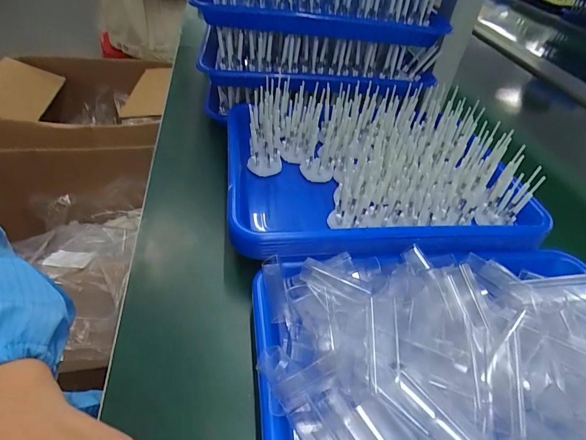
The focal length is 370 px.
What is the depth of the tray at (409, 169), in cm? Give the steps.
Edge pixels: (227, 189), (545, 177)
True size ≈ 36.9 cm
Size in pixels = √((545 − 227)² + (189 − 177)²) = 318 px
Depth = focal length × true size ÷ size in pixels = 370 × 36.9 ÷ 318 = 42.9 cm
